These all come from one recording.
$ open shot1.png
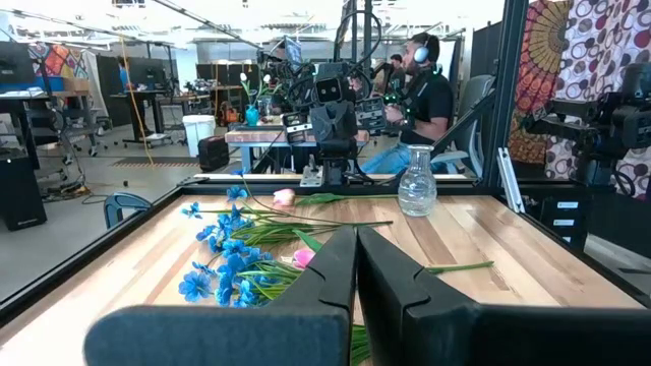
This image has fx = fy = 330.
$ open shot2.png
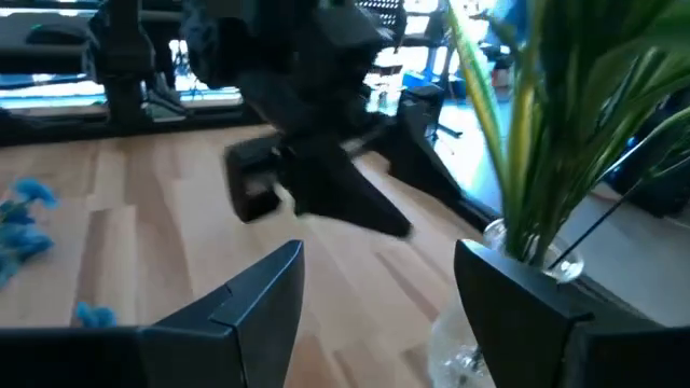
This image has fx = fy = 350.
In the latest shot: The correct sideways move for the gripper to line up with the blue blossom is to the left.
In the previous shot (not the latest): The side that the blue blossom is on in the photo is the left.
